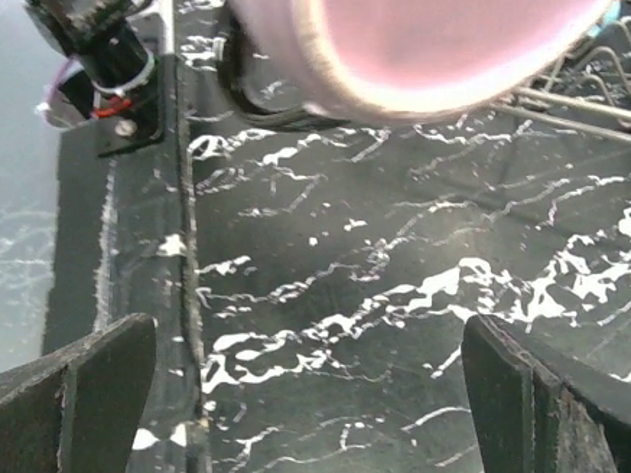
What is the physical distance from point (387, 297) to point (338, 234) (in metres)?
0.07

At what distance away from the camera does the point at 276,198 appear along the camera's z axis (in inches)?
18.59

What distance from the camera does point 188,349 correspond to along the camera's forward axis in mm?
420

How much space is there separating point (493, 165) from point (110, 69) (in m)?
0.37

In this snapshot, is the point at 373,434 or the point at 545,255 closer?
the point at 373,434

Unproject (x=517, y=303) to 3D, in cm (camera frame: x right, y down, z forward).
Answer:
(13.5, 4.5, 37.0)

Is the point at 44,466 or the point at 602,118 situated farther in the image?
the point at 602,118

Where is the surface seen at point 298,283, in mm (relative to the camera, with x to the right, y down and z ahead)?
(-13, 35, 424)

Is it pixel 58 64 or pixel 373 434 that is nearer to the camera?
pixel 373 434

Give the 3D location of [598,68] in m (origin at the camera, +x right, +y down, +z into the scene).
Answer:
(0.230, -0.137, 0.455)

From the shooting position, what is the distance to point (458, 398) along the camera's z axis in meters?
0.35

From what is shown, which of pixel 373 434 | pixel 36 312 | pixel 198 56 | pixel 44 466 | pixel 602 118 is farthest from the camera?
pixel 198 56

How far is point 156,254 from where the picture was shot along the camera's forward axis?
0.48 meters

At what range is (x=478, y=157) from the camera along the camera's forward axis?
0.44 meters

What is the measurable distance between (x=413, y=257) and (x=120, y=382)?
1.012 ft

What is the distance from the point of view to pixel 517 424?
0.350 feet

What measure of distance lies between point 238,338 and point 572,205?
25.8cm

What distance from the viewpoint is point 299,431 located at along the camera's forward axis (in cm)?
36.4

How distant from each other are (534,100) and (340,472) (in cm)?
32.1

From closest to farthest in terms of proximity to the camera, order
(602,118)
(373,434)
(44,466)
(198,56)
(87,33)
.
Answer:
(44,466), (373,434), (602,118), (87,33), (198,56)

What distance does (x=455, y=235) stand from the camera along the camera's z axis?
0.41 m

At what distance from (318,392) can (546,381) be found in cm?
29.4

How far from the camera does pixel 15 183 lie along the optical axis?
1.874 ft
